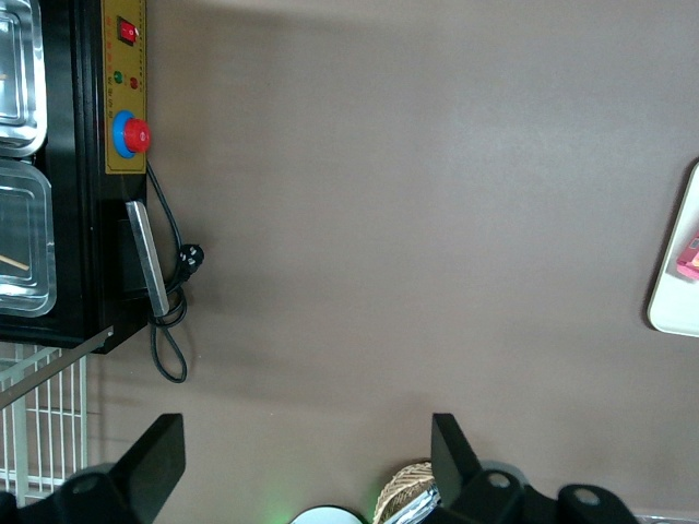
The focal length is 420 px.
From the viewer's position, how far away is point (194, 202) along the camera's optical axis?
0.608 metres

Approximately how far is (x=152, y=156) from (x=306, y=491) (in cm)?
57.9

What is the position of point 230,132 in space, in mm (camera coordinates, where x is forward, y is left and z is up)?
(583, 168, 186)

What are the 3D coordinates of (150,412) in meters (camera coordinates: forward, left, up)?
(0.689, 0.331, -0.236)

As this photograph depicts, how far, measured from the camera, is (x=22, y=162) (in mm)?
456

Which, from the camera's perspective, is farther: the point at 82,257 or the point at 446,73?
the point at 446,73

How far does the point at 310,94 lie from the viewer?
567 mm

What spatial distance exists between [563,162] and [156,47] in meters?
0.567

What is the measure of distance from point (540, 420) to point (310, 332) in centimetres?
38.5

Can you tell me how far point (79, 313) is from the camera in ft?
1.605

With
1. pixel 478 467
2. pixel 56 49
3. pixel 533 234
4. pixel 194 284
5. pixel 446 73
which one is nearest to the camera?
pixel 478 467

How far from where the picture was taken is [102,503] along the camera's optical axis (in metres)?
0.087

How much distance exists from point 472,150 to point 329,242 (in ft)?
0.769

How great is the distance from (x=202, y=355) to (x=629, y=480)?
2.337 ft

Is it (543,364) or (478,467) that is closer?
(478,467)

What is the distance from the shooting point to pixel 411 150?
0.576m

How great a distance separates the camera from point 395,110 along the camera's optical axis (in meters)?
0.567

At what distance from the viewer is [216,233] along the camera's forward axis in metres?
0.616

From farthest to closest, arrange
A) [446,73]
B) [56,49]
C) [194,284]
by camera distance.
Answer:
[194,284] > [446,73] > [56,49]

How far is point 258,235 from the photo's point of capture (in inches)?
24.14

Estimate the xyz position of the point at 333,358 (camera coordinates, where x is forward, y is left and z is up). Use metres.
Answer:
(0.650, 0.029, -0.139)

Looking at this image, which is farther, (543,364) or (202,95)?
(543,364)

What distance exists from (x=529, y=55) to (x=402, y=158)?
0.206 m
